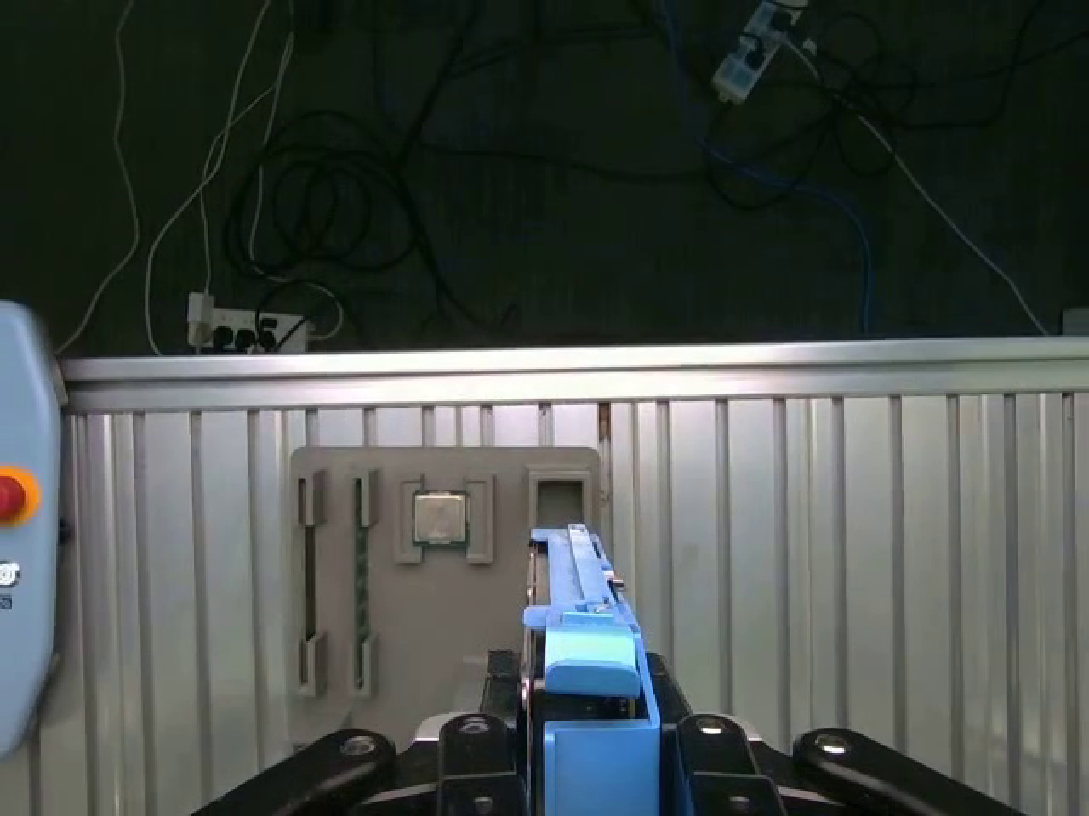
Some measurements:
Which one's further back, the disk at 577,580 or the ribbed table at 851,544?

Farther: the ribbed table

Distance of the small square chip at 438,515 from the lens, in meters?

Close to 0.434 m.

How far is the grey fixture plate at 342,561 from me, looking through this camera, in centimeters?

It's about 44.2 cm away.

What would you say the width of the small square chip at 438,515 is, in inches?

About 1.3 in.

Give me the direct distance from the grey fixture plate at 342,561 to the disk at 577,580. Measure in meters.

0.306 m or so.

